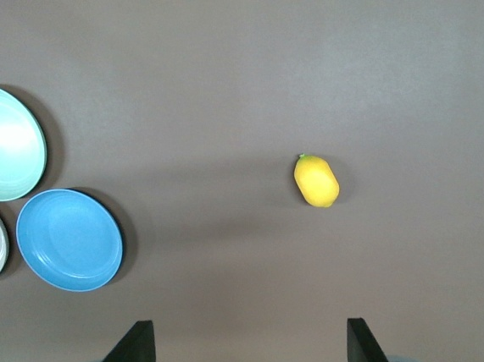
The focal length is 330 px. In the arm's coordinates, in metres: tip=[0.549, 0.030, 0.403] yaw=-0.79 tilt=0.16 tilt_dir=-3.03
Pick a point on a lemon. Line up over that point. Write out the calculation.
Lemon: at (314, 175)
Going straight down, the gripper lands at: (288, 182)
Offset right in the image ≈ 0.040 m
Offset up in the image ≈ 0.021 m
Image right, in the arm's axes = (cos(yaw), sin(yaw)) = (cos(-0.79), sin(-0.79)) = (0.704, -0.710)
Image up, in the arm's axes = (-sin(yaw), cos(yaw)) = (0.710, 0.704)
Move = offset right × image right + offset up × image up = 0.040 × (0.704, -0.710) + 0.021 × (0.710, 0.704) = (0.043, -0.014) m
Goal = tip + move = (0.549, 0.030) + (0.043, -0.014) = (0.592, 0.016) m
Length of the move = √(0.043² + (-0.014)²) = 0.045 m
Already lined up (within 0.02 m)? 0.045 ≥ 0.02, so no
